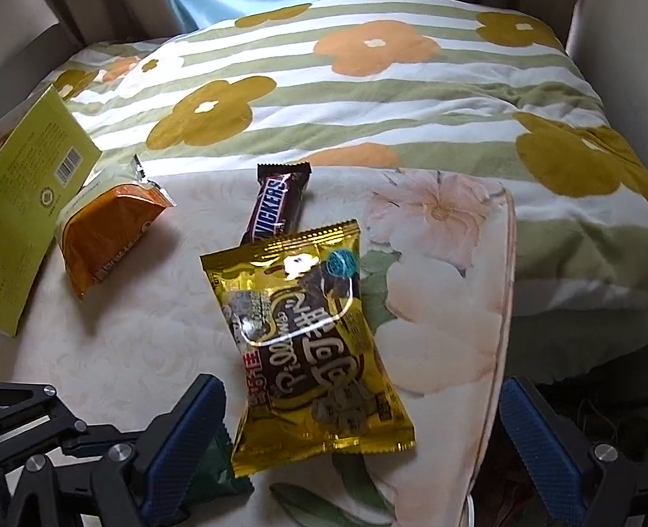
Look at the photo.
> please estimate depth for the green packet seen at 219,472
Answer in centimetres. No need to be exact. Digits only.
14
> How far are the striped flower-print quilt seen at 415,86 and the green packet seen at 219,472 from each other in centimetres? No need to be exact. Digits only.
64
> What's the distance between the point at 568,117 and the cream floral tablecloth seen at 134,366 in centimetres? No need to be exact. Digits only.
67
> Next: the cream floral tablecloth seen at 134,366 or the point at 128,472, which is closer to the camera?
point at 128,472
> I'd like to know which is nearer the camera: the striped flower-print quilt seen at 415,86 or the point at 568,117.
point at 568,117
> Please report the distance between the lens and the point at 639,183. Answer in centimetres. No need to be exact. Digits only.
29
> Need depth of the point at 243,325 from the camera. Answer in centimetres. No need to be exact. Digits only.
14
> Give me the depth of the point at 206,48. Answer in centimetres. No need to be exact. Digits only.
83
